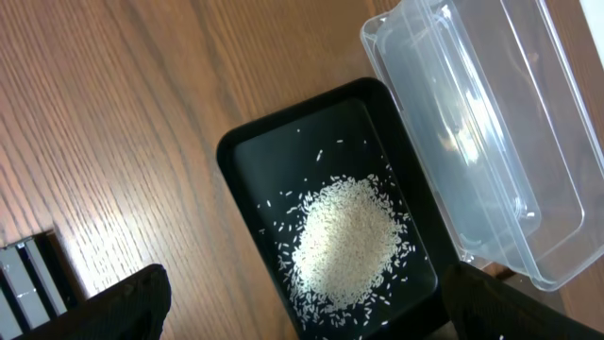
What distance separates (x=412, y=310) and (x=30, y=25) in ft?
1.541

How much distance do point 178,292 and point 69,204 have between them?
12.5 cm

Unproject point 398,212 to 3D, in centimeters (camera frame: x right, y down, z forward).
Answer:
(10.7, 4.8, 34.9)

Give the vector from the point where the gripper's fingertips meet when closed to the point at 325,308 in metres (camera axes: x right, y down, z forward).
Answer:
(0.023, 0.112, 0.228)

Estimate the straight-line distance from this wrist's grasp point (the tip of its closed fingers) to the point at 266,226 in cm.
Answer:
22.0

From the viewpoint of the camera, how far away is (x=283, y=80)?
12.60 inches

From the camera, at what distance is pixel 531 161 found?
0.360 m

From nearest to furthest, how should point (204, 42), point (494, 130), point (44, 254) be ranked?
point (44, 254) → point (204, 42) → point (494, 130)

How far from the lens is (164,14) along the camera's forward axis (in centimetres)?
29.3

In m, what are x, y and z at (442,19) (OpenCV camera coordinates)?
(0.166, -0.183, 0.367)

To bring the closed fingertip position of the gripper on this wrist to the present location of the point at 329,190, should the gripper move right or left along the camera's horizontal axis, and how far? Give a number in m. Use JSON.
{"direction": "right", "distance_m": 0.028}

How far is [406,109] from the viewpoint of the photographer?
343 mm

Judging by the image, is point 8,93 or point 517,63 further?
point 517,63

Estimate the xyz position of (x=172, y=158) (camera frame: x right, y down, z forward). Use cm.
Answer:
(-12.6, -1.2, 29.0)

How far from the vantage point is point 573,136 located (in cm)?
31.0

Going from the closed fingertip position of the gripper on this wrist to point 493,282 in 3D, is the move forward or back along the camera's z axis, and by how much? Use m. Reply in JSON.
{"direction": "back", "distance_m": 0.019}

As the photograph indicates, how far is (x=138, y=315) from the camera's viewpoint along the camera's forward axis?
0.257 ft

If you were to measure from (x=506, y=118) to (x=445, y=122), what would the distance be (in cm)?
12.7

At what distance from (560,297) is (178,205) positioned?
503mm

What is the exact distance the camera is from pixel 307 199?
322mm

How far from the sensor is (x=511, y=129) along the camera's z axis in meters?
0.366

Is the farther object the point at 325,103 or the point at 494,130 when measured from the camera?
the point at 494,130

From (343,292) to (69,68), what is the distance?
1.120 ft

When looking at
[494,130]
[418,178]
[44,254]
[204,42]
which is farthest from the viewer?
[494,130]

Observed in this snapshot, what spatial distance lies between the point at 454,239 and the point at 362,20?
27.8cm

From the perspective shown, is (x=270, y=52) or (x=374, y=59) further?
(x=374, y=59)

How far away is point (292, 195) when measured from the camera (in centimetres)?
31.8
